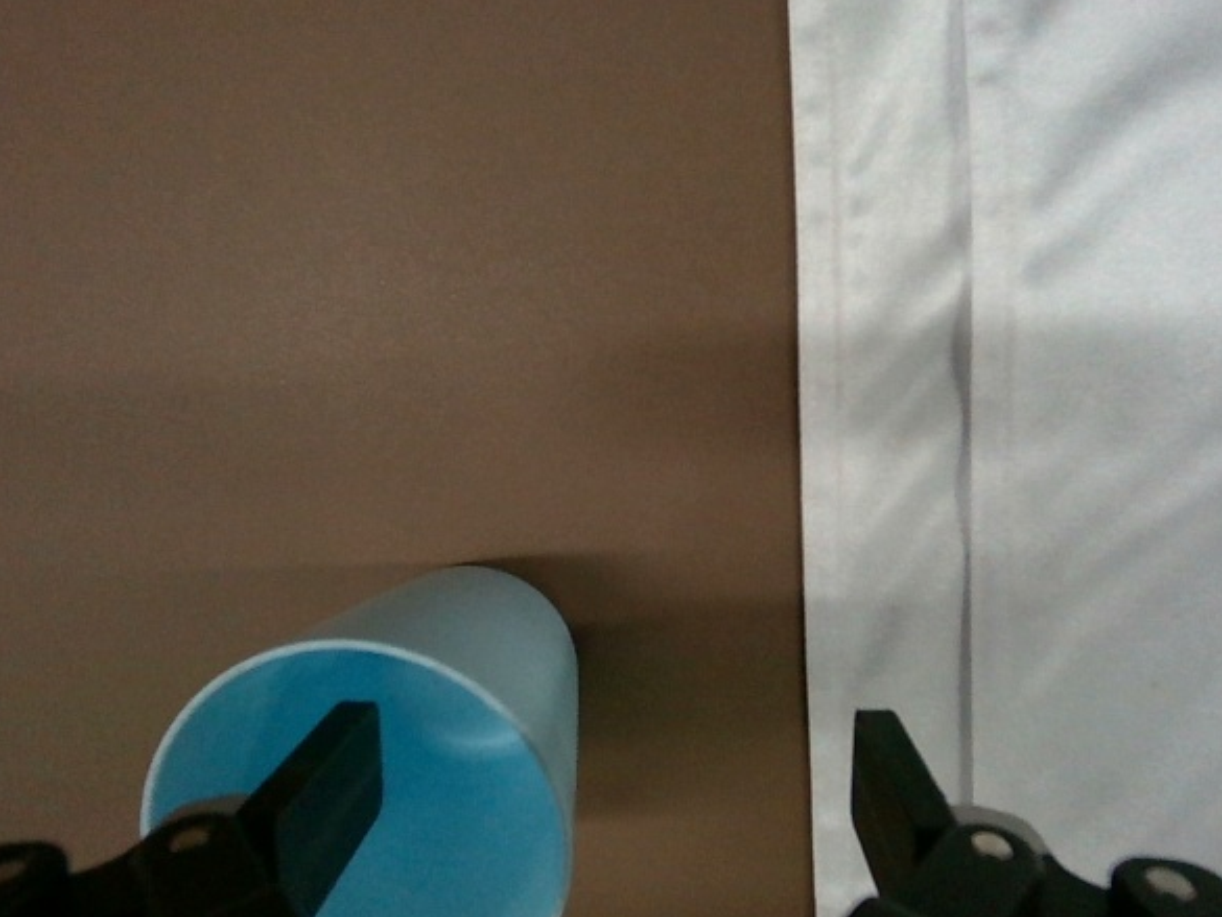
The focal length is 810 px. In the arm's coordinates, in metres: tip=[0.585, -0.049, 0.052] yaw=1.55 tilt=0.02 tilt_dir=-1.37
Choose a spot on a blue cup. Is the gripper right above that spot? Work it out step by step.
Blue cup: at (458, 786)
Going straight down, the gripper lands at: (636, 648)
Offset right in the image ≈ -0.047 m
Offset up in the image ≈ -0.034 m
Image right, in the arm's axes = (cos(yaw), sin(yaw)) = (cos(1.55), sin(1.55)) = (0.021, 1.000)
Image up, in the arm's axes = (-sin(yaw), cos(yaw)) = (-1.000, 0.021)
Move = offset right · image right + offset up · image up = -0.047 · (0.021, 1.000) + (-0.034) · (-1.000, 0.021) = (0.033, -0.048) m
Target = tip + move = (0.585, -0.049) + (0.033, -0.048) = (0.618, -0.097) m
Length of the move = √(0.033² + (-0.048)²) = 0.058 m
Lined up (within 0.02 m)? 0.058 ≥ 0.02, so no
